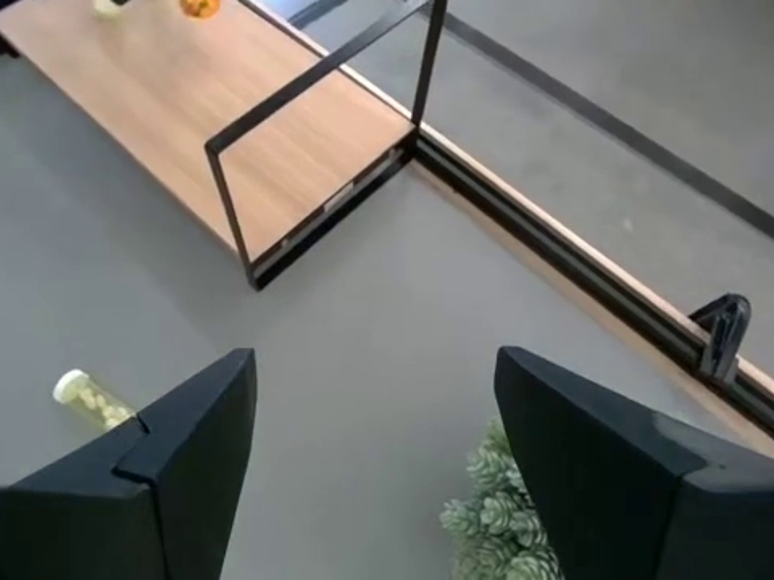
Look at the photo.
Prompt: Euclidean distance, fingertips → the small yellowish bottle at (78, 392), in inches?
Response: 13.9 in

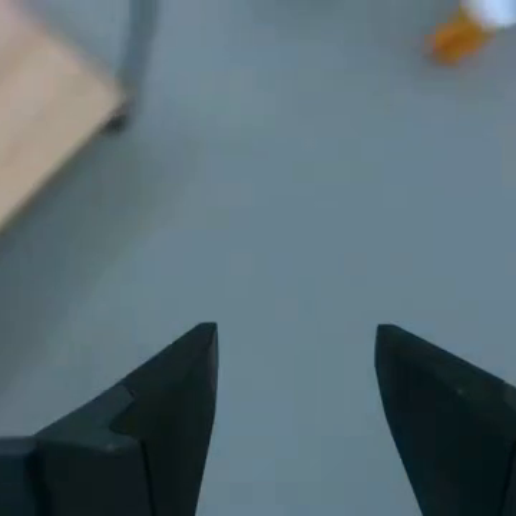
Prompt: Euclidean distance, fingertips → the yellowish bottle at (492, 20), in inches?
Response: 15.9 in

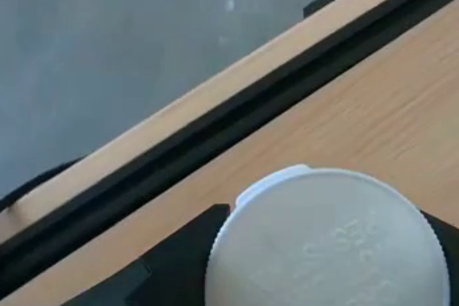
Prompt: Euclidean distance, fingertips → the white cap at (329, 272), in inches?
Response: 1.3 in

